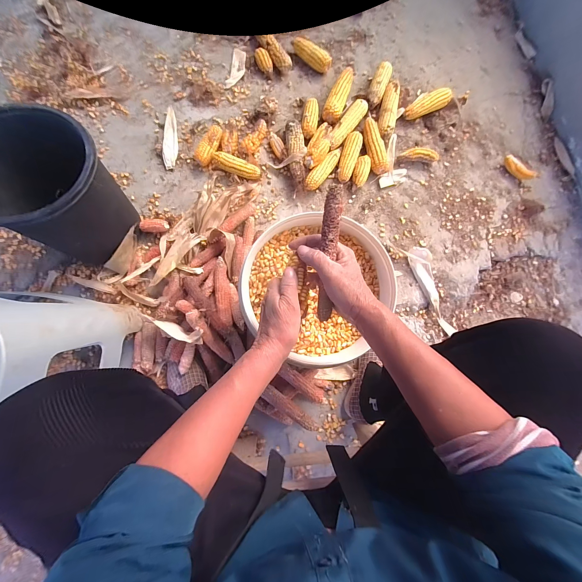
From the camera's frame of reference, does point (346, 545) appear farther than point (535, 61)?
No

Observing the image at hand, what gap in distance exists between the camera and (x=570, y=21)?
0.736 m

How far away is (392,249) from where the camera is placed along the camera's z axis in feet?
2.305

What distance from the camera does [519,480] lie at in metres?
0.202

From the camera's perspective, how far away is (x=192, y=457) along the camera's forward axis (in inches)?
8.95

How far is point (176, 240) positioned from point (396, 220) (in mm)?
596

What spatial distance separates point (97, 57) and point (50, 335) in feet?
2.771

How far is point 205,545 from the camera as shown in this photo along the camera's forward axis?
27.7cm

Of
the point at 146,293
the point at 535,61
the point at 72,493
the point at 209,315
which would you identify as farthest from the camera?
the point at 535,61

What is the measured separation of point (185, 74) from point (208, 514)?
102.7cm

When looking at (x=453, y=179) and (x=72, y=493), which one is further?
(x=453, y=179)

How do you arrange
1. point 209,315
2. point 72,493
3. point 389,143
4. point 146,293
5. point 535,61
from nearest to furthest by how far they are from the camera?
point 72,493 < point 209,315 < point 146,293 < point 389,143 < point 535,61

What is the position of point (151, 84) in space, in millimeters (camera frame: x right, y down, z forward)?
(-404, -599, 738)

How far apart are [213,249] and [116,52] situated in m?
0.688

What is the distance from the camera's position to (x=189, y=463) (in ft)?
0.733

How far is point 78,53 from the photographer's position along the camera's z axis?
0.739 metres

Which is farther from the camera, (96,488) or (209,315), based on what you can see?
(209,315)

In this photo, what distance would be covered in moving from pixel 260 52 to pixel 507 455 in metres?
1.035

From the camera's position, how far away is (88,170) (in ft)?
1.409

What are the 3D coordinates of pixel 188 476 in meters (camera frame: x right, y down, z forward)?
(-0.088, 0.161, 0.220)

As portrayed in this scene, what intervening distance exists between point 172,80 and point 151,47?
0.124 meters

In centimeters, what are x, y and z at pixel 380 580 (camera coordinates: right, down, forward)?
(6.9, 22.3, 19.6)

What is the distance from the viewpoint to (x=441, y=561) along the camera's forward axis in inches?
7.87
